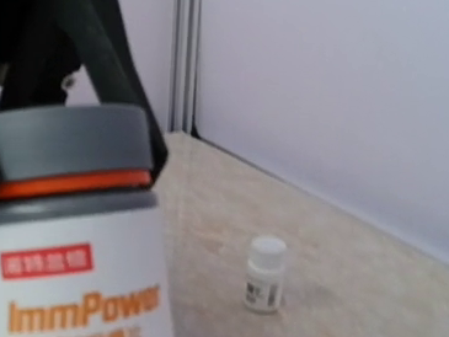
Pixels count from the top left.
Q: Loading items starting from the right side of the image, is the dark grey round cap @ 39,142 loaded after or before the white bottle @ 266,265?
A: after
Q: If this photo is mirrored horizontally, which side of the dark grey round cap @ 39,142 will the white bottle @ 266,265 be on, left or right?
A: left
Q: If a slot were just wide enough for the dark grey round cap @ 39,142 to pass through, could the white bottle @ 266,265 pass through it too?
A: no
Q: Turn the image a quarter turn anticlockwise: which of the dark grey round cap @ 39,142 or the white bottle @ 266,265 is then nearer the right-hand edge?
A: the white bottle
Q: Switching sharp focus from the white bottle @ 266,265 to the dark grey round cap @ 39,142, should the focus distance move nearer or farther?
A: nearer
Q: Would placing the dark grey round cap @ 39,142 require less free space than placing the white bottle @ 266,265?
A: yes
